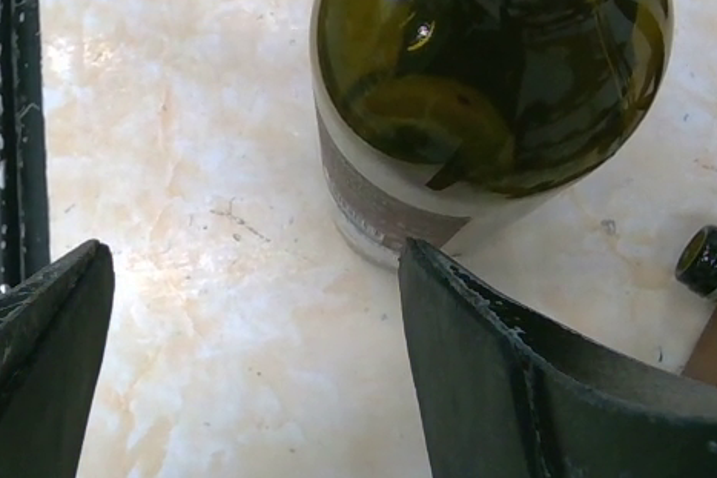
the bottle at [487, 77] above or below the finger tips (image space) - Above.
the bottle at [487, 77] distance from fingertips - 6.3 cm.
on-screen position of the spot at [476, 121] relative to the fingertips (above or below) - Above.
